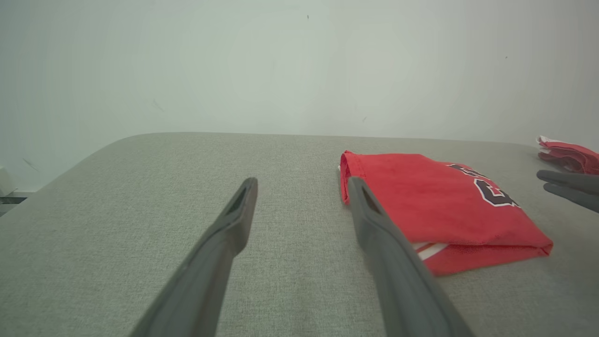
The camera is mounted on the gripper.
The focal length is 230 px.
Operator: Of the spot at x=248, y=95 and the spot at x=355, y=308, is the latter farther from the camera? Reply YES or NO.
Robot: NO.
Operator: For this photo, is the spot at x=133, y=204 or the spot at x=271, y=162 closer to the camera?
Robot: The spot at x=133, y=204, by the look of it.
Operator: From the camera's point of view, which is nearer: the spot at x=135, y=77 or the spot at x=505, y=175?
Robot: The spot at x=505, y=175 is closest.
Operator: What's the depth of the spot at x=398, y=34 in this frame?
Robot: 57 cm, roughly.
Operator: Let me check the distance from the spot at x=133, y=204 to the spot at x=355, y=308.
Robot: About 29 cm.
